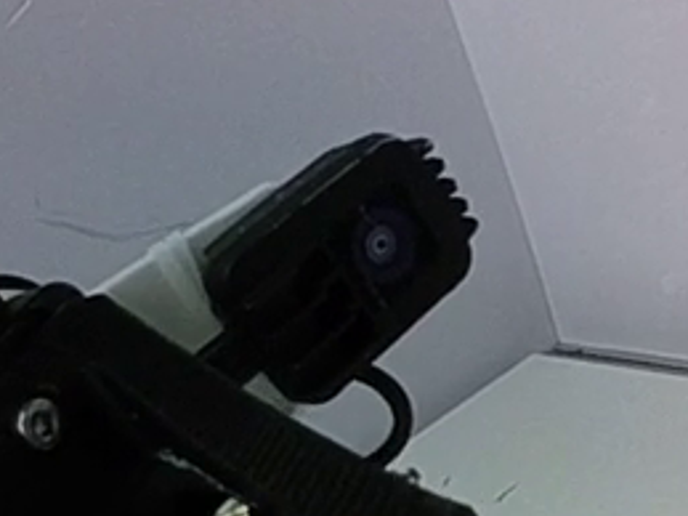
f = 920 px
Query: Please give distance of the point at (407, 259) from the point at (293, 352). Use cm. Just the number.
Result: 3.0
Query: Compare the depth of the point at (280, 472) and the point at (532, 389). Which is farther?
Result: point at (532, 389)
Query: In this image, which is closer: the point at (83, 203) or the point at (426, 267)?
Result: point at (426, 267)
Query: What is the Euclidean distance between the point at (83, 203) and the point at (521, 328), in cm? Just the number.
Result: 44.6
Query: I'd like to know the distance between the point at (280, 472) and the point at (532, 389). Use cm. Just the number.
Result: 74.0
